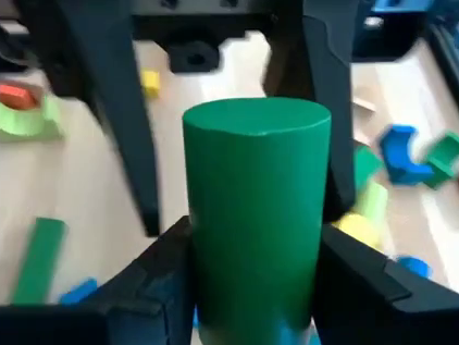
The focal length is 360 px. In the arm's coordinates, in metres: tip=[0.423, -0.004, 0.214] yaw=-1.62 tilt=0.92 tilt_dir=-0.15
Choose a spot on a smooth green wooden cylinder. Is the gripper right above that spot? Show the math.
Smooth green wooden cylinder: at (256, 225)
Going straight down, the gripper lands at: (242, 234)
Gap right in the picture ≈ -0.005 m (as if seen from straight overhead; perspective puts the point's pixel right of the landing spot)
Gap up in the picture ≈ -0.012 m (as if seen from straight overhead; perspective puts the point's pixel above the landing spot)
Picture right, in the arm's axes = (cos(yaw), sin(yaw)) = (cos(-1.62), sin(-1.62)) = (-0.049, -0.999)
Picture up, in the arm's axes = (-sin(yaw), cos(yaw)) = (0.999, -0.049)
Move = gap right × picture right + gap up × picture up = -0.005 × (-0.049, -0.999) + (-0.012) × (0.999, -0.049) = (-0.012, 0.006) m
Goal = tip + move = (0.423, -0.004) + (-0.012, 0.006) = (0.411, 0.002) m
Distance to move = √((-0.012)² + 0.006²) = 0.013 m
Lined up (within 0.02 m)? 0.013 < 0.02, so yes
